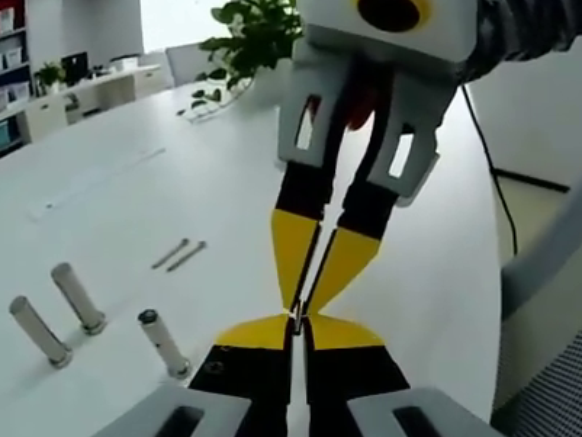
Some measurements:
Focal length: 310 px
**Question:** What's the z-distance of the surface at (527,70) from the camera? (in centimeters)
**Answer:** I'd estimate 145 centimeters.

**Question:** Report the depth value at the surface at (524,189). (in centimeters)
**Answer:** 171 centimeters from the camera.

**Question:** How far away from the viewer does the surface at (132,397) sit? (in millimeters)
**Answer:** I'd say 170 millimeters.

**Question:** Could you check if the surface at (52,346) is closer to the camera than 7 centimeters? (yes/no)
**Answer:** no

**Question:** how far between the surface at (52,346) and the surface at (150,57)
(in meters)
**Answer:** They're about 4.29 meters apart.

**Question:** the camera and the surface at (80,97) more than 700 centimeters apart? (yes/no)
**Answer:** no

